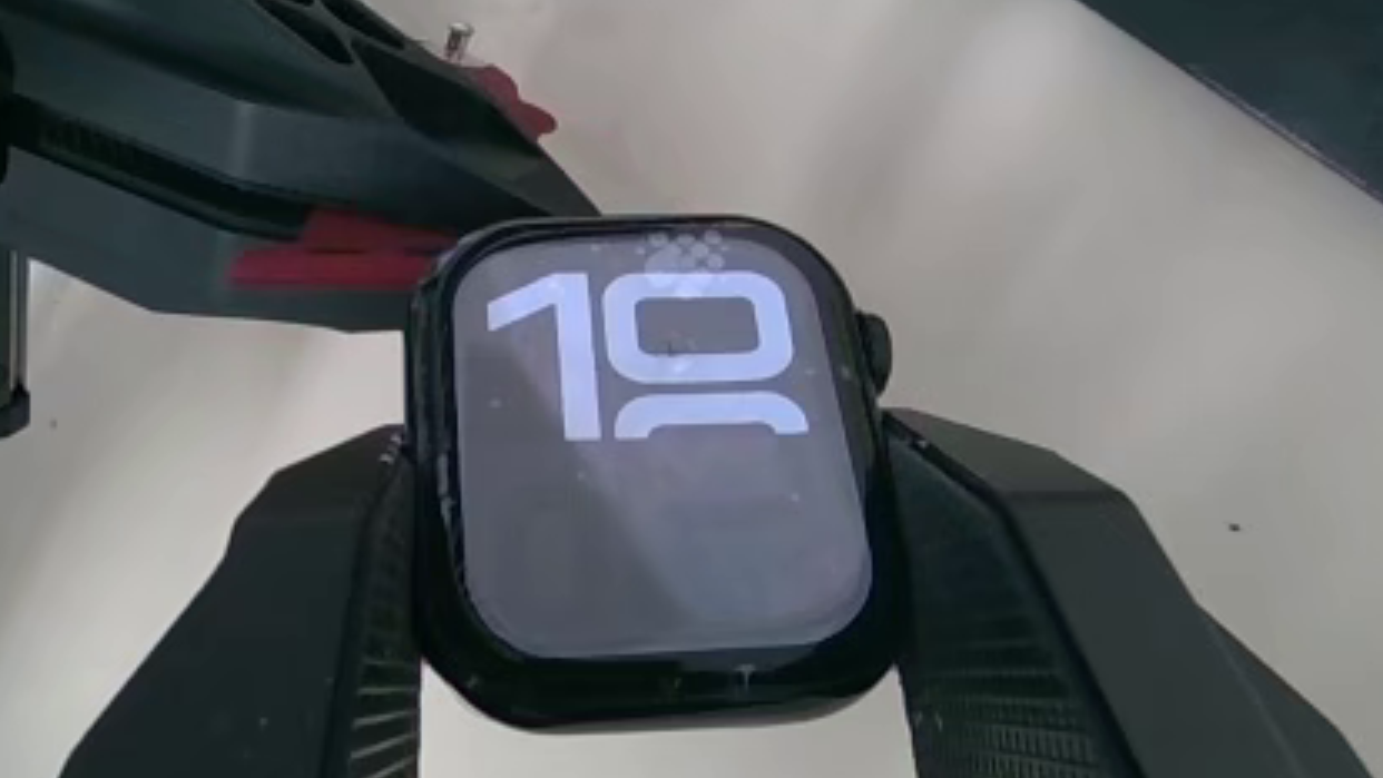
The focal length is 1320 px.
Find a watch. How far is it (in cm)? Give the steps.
Pixel: (656, 472)
Edges: (645, 219), (664, 727)
Size in the image = sqrt((664 - 645)^2 + (727 - 219)^2) = 508 px
True size ≈ 3.6 cm
Distance = focal length * true size / size in the image = 1320 * 3.6 / 508 = 9.4 cm
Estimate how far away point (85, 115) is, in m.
0.108
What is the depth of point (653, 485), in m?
0.091
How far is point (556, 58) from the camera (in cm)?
21.2
